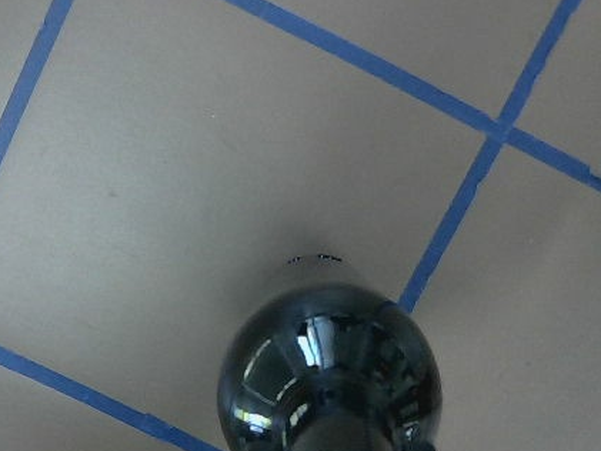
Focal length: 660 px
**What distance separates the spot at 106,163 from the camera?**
0.364 meters

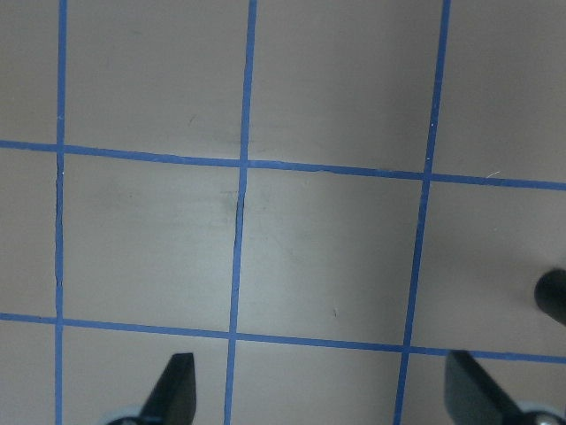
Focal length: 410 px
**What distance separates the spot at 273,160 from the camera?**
0.536 meters

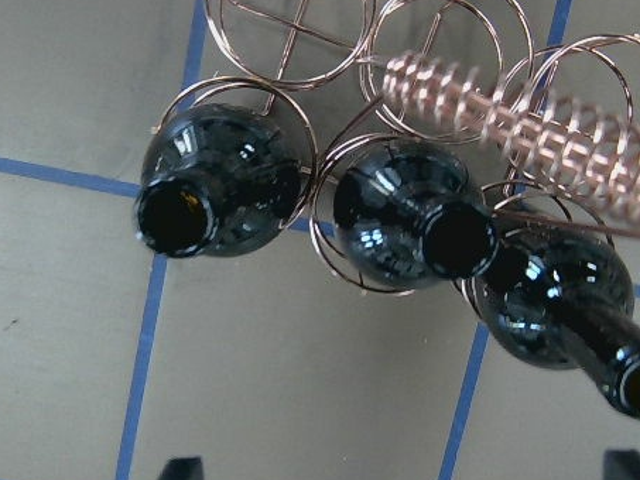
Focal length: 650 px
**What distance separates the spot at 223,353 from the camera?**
0.480 meters

